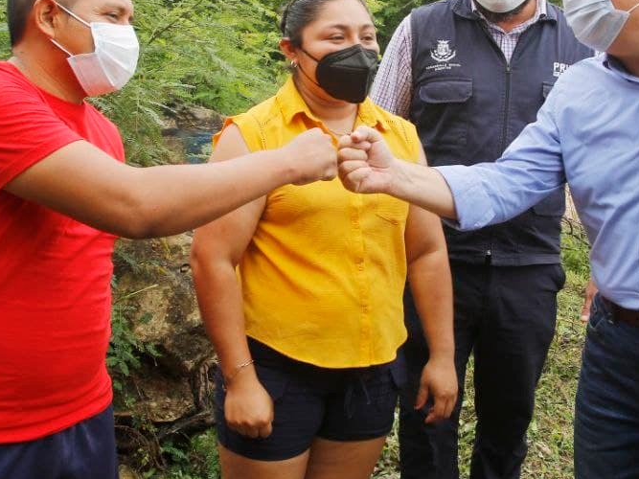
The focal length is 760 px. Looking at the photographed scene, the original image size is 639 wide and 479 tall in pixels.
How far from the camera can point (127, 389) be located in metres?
3.49

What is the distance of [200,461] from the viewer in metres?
3.53

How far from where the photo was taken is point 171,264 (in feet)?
11.7

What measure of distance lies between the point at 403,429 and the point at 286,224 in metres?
1.27

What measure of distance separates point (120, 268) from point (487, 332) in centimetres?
159

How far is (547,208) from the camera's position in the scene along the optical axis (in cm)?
299

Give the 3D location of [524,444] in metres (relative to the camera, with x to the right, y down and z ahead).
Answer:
(0.87, 0.87, 3.20)

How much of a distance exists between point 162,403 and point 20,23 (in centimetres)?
200

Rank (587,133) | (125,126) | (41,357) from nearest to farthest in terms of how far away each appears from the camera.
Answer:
(41,357) → (587,133) → (125,126)

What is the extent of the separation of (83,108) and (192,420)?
6.17 feet

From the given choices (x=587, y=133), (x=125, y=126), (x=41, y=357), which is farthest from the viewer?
(x=125, y=126)

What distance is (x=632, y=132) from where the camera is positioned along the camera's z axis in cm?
220

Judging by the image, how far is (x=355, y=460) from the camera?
2416 millimetres

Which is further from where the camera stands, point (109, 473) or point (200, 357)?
point (200, 357)

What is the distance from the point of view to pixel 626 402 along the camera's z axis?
2274mm

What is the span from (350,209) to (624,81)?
3.11 feet

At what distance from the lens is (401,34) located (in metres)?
3.20

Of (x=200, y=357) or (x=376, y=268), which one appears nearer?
(x=376, y=268)

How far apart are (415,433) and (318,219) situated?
4.03ft

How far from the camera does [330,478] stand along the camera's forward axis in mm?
2415

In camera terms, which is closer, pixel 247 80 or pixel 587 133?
pixel 587 133

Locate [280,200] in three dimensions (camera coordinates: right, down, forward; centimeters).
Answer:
(-11, -11, 223)

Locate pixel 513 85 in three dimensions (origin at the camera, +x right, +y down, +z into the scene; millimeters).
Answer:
(798, -630, 3015)
